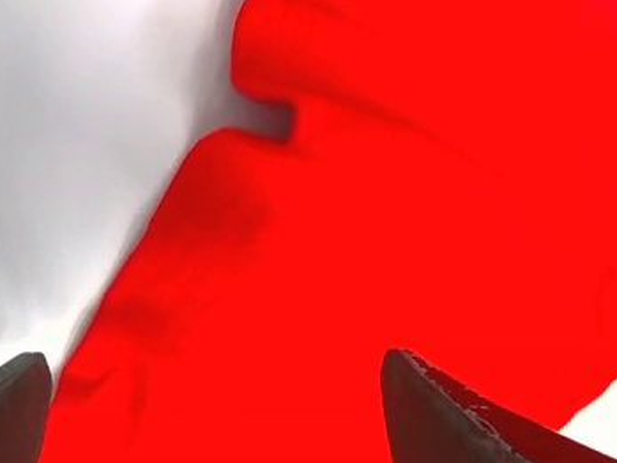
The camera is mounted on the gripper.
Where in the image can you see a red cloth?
356,299
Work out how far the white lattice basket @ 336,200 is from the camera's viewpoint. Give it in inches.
I don't see a white lattice basket.
